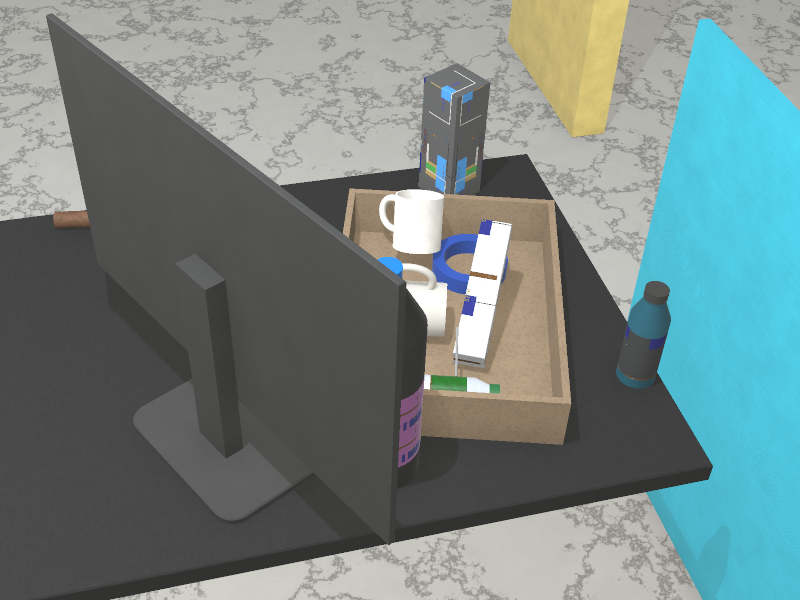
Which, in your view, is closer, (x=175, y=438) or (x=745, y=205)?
(x=175, y=438)

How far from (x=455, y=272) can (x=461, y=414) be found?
282mm

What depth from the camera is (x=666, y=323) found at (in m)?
1.331

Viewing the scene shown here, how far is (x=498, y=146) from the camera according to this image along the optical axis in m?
3.094

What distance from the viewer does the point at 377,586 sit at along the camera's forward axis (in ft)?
6.591

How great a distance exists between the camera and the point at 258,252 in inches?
40.38

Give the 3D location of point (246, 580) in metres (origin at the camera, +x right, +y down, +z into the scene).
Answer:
(-0.287, 0.525, 2.010)

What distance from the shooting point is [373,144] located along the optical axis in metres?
3.082

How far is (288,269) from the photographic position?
993 mm

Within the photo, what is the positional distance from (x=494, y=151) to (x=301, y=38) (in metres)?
0.859

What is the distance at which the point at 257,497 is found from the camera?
4.066ft

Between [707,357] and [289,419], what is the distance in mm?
954

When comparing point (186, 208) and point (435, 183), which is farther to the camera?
point (435, 183)

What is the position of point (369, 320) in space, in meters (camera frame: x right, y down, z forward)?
(-0.026, 0.018, 0.919)

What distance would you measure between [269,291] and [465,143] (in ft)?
2.126

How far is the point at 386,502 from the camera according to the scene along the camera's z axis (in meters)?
1.056

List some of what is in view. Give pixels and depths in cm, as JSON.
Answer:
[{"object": "mug", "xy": [415, 220], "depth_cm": 149.7}, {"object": "box", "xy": [482, 293], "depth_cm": 141.3}]

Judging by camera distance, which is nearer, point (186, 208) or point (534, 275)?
point (186, 208)
